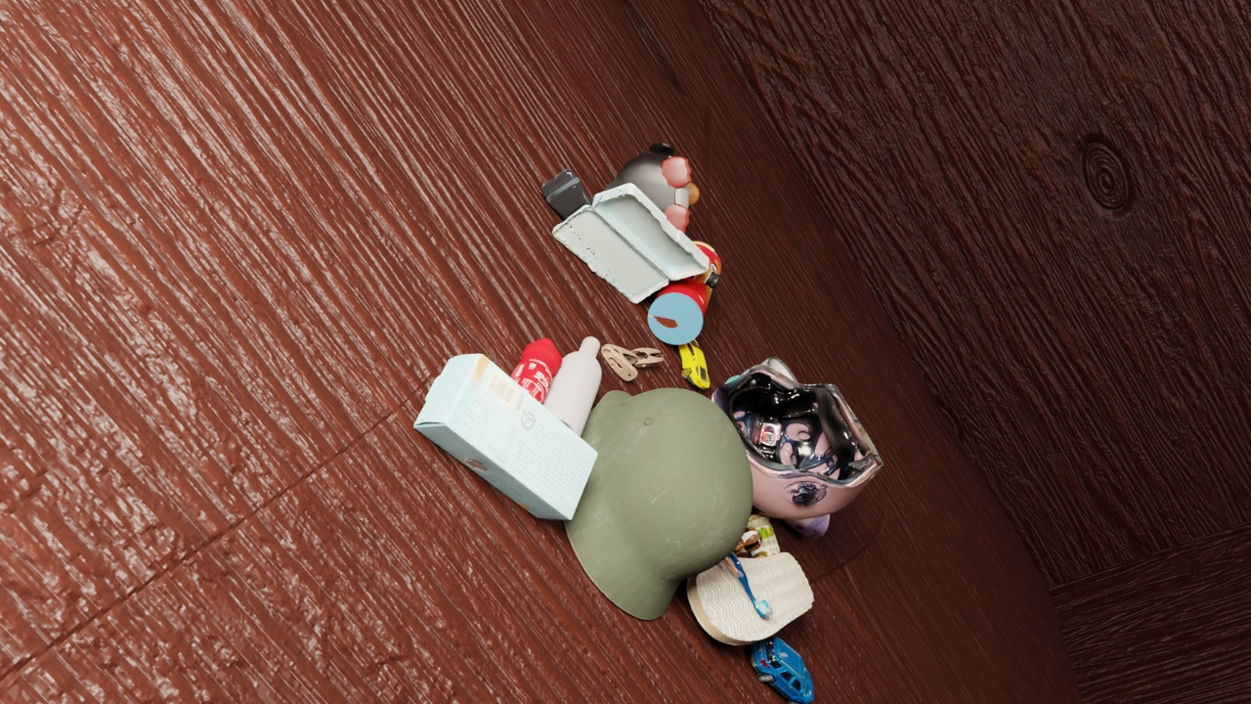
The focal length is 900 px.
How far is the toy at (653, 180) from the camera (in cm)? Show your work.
Edges: (628, 160), (698, 201)
Physical size parallel to the image plane ≈ 13.0 cm
Apparent size = √((698 − 628)² + (201 − 160)²) = 81 px
Distance = focal length × physical size / apparent size = 900 × 13.0 / 81 = 144.4 cm
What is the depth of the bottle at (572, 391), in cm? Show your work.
Edges: (595, 337), (560, 420)
Physical size parallel to the image plane ≈ 9.9 cm
Apparent size = √((595 − 560)² + (420 − 337)²) = 90 px
Distance = focal length × physical size / apparent size = 900 × 9.9 / 90 = 99.0 cm
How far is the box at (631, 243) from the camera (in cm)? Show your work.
Edges: (596, 194), (683, 279)
Physical size parallel to the image plane ≈ 16.5 cm
Apparent size = √((683 − 596)² + (279 − 194)²) = 122 px
Distance = focal length × physical size / apparent size = 900 × 16.5 / 122 = 121.7 cm
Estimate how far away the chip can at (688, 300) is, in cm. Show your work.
Edges: (717, 252), (660, 341)
Physical size parallel to the image plane ≈ 16.3 cm
Apparent size = √((717 − 660)² + (341 − 252)²) = 106 px
Distance = focal length × physical size / apparent size = 900 × 16.3 / 106 = 138.4 cm
